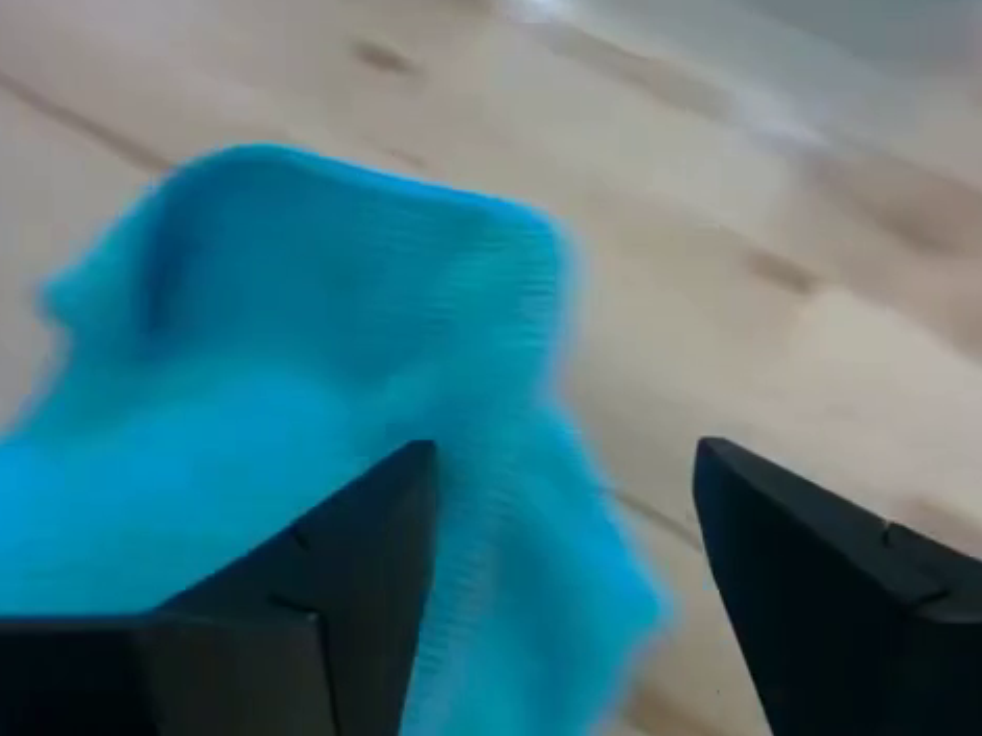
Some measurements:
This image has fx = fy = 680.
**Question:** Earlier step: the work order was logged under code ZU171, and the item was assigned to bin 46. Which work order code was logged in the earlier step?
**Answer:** Code ZU171

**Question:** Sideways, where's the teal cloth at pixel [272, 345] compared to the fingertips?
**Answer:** left by 6.3 centimetres

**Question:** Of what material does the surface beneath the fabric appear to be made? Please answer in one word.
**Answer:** Wood

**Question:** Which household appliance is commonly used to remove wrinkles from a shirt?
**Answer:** A clothes iron

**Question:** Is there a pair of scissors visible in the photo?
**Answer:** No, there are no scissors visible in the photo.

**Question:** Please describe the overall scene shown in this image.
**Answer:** A bright blue fabric item lies crumpled on a light wooden surface with darker grain and knots. Two black gripper fingers extend into the view from the lower edge. The image is somewhat blurred, and a pale greyish area is visible in the upper right.

